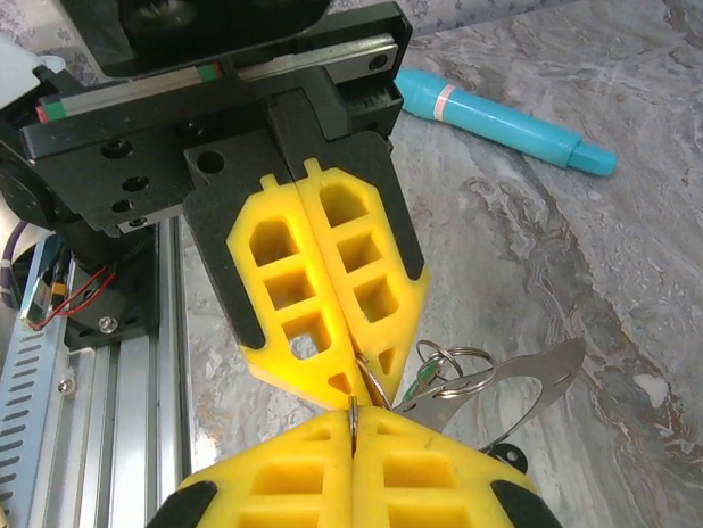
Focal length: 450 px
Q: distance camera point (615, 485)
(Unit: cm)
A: 25 cm.
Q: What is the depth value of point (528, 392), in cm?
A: 29 cm.
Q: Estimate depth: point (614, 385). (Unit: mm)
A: 284 mm.
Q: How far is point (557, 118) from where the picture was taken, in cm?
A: 47 cm.
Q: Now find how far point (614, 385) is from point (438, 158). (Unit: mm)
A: 256 mm.
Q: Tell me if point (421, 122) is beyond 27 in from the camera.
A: Nope.
